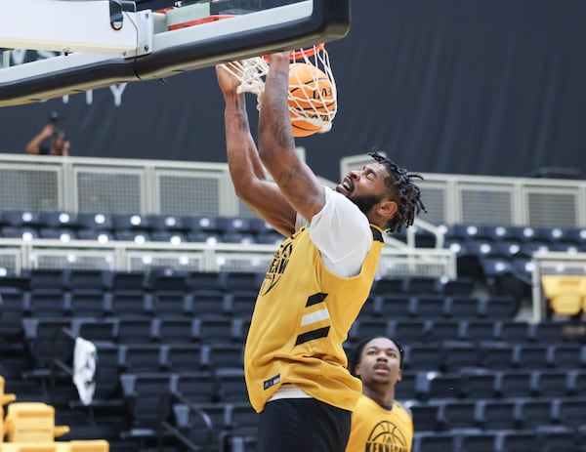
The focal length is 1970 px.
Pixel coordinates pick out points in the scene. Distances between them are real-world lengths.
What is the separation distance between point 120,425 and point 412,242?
749 cm

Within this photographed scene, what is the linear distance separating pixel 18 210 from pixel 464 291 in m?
4.81

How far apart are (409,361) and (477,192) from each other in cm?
719

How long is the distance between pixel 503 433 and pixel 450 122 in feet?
38.8

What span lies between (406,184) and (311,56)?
0.66 metres

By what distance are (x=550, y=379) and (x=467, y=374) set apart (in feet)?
3.32

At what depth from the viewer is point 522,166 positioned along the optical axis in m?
27.7

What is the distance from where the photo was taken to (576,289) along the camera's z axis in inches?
833

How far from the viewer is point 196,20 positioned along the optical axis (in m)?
5.32

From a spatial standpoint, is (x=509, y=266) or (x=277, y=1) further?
(x=509, y=266)

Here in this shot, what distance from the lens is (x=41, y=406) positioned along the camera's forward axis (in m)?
13.5

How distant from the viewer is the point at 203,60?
5122 millimetres

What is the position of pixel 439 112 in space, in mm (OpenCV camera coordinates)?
(2002, -1553, 26953)

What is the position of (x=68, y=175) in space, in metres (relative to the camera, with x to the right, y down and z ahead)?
(-2.43, -0.55, 21.35)

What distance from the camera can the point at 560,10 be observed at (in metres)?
28.5

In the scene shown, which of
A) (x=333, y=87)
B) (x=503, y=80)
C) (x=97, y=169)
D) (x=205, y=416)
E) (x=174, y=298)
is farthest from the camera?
(x=503, y=80)

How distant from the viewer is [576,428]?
55.2 feet

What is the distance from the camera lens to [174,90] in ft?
80.4

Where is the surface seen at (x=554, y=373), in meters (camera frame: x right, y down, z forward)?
(2.38, 1.34, 17.92)

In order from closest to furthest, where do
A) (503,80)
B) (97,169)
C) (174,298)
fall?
(174,298)
(97,169)
(503,80)

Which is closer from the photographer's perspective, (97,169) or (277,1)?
(277,1)

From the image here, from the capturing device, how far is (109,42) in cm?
525

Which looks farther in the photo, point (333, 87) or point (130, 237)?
point (130, 237)
